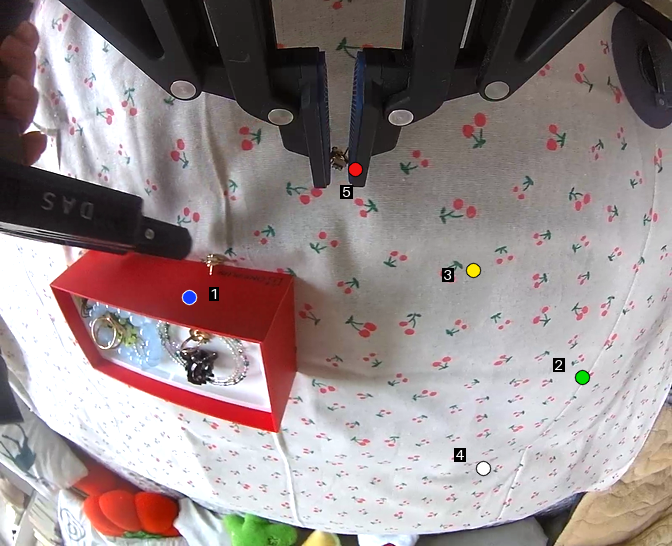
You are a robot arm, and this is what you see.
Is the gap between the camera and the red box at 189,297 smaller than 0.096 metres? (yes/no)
no
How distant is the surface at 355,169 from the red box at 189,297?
Close to 0.118 metres.
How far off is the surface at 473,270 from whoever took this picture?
Somewhere near 0.164 metres.
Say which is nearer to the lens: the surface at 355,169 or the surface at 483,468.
The surface at 355,169, it seems.
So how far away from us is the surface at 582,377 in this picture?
Roughly 0.205 metres.
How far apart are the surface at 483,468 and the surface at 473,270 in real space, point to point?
Roughly 0.298 metres in a straight line.
